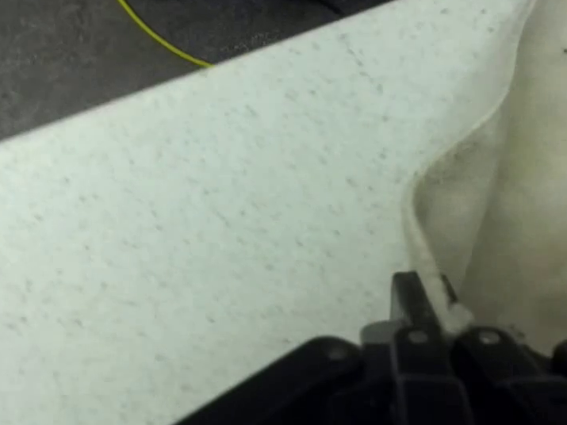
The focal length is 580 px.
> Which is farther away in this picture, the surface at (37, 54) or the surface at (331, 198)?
Looking at the surface at (37, 54) and the surface at (331, 198), the one further back is the surface at (37, 54).
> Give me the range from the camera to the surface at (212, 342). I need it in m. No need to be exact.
The distance between the camera and the surface at (212, 342) comes out to 0.25 metres.
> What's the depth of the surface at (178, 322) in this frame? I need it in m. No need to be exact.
The surface at (178, 322) has a depth from the camera of 0.25 metres.
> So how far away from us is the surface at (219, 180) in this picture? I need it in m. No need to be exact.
Along the camera's viewing axis, the surface at (219, 180) is 0.25 metres out.
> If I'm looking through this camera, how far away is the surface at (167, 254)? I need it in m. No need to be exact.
The distance between the camera and the surface at (167, 254) comes out to 0.25 metres.
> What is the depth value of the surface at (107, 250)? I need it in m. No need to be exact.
From the viewpoint of this photo, the surface at (107, 250) is 0.25 metres away.
